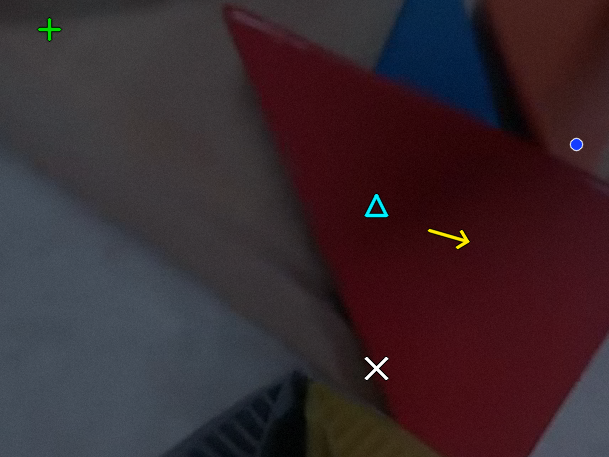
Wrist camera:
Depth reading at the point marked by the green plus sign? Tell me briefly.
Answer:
Around 105 mm.
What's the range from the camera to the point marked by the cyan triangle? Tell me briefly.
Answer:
Estimated at 103 mm.
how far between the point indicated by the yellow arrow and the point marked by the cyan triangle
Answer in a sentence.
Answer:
That's roughly 16 mm.
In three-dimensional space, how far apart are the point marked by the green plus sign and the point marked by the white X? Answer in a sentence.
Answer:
I'd say 76 mm.
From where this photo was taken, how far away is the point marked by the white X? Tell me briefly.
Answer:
111 mm or so.
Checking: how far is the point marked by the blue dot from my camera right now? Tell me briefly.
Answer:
Depth: 102 mm.
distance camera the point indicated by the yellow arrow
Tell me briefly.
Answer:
104 mm.
